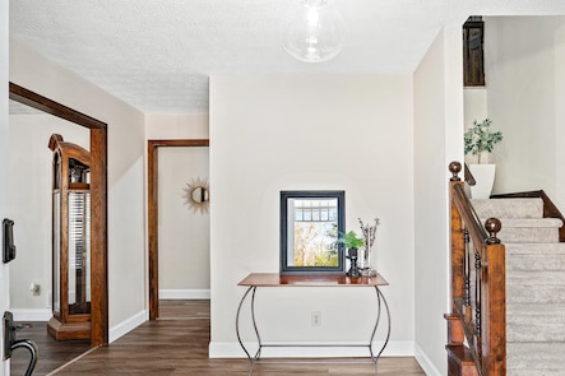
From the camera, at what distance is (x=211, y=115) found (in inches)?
167

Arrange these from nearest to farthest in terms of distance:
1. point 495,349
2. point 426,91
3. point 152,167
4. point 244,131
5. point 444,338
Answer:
point 495,349 → point 444,338 → point 426,91 → point 244,131 → point 152,167

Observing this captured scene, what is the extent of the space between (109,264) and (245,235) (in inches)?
60.6

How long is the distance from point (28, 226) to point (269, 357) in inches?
145

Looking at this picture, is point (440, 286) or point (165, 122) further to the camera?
point (165, 122)

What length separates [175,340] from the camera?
4.67 m

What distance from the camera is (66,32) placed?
330 cm

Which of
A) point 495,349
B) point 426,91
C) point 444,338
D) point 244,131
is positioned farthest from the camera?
point 244,131

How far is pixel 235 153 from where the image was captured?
13.8ft

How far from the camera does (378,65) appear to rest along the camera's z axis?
12.8 feet

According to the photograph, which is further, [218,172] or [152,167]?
[152,167]

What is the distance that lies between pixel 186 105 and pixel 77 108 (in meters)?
1.24

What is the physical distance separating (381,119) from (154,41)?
197 centimetres

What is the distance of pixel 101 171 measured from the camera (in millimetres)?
4714

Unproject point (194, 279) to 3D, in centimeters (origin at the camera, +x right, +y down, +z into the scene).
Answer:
(-132, 140, 712)

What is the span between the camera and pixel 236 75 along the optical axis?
4.24 metres

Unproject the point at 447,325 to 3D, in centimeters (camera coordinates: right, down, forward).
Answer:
(108, 90, 293)

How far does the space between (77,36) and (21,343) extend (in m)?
2.77

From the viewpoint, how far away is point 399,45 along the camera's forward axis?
342 cm

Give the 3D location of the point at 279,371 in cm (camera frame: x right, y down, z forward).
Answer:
(-2, 146, 365)

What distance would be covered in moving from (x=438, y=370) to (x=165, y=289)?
4.90 m

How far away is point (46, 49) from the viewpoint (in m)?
3.61
